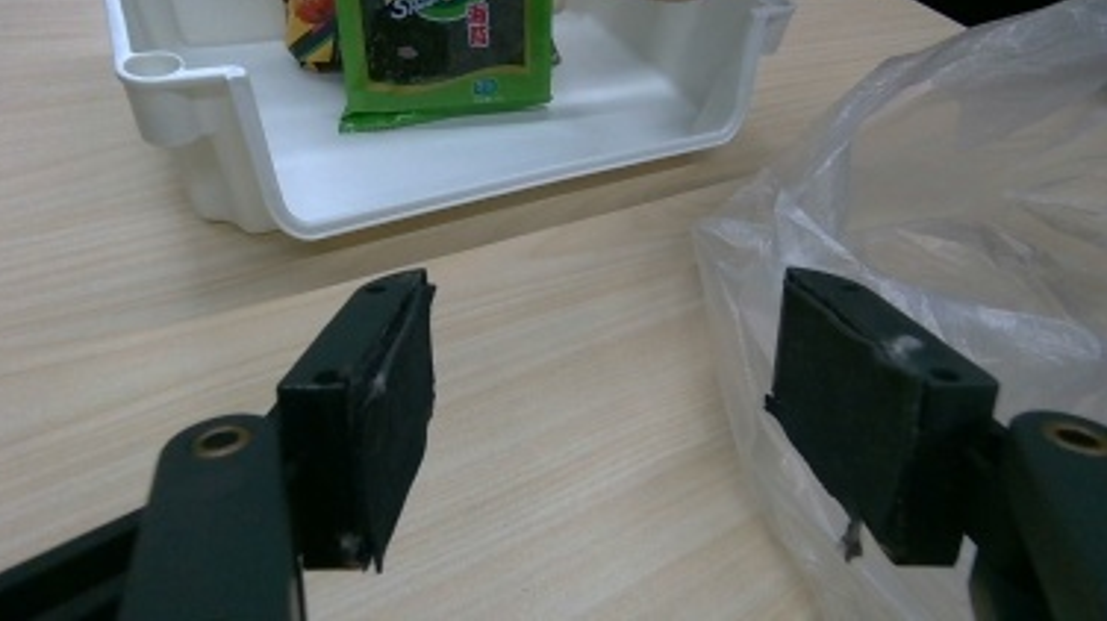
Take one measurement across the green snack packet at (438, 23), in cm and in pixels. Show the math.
True size ≈ 10.1 cm
Edges: (340, 23), (549, 23)
Size in the image = 549 - 340 = 209 px
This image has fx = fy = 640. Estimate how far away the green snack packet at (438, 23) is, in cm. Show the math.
Depth = focal length × true size / size in the image = 640 × 10.1 / 209 = 30.9 cm
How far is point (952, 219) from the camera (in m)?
0.322
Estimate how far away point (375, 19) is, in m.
0.293
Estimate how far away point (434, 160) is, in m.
0.314
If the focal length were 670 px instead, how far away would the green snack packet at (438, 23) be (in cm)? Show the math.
Depth = focal length × true size / size in the image = 670 × 10.1 / 209 = 32.4 cm
